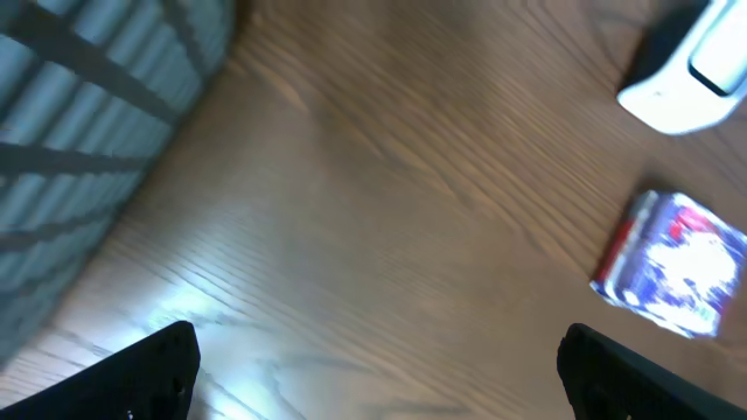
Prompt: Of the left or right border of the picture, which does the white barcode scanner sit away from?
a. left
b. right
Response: a

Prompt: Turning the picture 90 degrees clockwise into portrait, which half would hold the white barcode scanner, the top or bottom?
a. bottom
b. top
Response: a

